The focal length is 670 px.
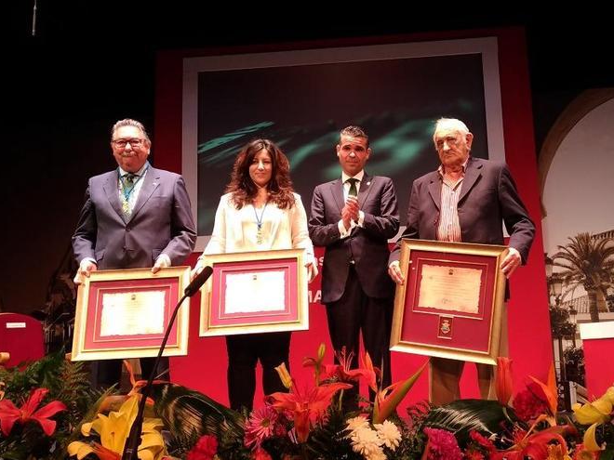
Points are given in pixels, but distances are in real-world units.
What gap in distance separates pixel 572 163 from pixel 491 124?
1.06 m

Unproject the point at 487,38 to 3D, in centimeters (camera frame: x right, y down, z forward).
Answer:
(140, -150, 518)

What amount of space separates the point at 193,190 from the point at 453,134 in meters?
2.85

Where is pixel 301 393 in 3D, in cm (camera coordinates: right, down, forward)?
(-1, 34, 139)

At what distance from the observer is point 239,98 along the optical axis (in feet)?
18.2

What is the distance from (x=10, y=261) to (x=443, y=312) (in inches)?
187

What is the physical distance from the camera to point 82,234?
3.26 metres

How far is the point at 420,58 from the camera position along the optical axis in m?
5.31

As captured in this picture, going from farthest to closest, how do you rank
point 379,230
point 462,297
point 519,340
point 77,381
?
1. point 519,340
2. point 379,230
3. point 462,297
4. point 77,381

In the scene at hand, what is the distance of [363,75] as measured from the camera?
17.7ft

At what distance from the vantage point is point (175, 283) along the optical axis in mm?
2800

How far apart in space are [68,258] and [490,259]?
447 centimetres

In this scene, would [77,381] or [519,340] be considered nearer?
[77,381]

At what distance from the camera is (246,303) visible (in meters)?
2.84

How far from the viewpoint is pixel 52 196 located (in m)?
6.19

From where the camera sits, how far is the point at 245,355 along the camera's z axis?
3007 millimetres

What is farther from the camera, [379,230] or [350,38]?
[350,38]

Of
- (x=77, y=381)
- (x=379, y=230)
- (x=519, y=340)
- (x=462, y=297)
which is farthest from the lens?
(x=519, y=340)

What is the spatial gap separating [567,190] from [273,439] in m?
4.83

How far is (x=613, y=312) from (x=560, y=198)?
1.04m

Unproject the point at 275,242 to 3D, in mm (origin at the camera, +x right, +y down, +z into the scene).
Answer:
(-143, 56, 3115)

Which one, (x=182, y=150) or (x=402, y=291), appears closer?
(x=402, y=291)

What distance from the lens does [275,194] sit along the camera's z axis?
3.19 metres
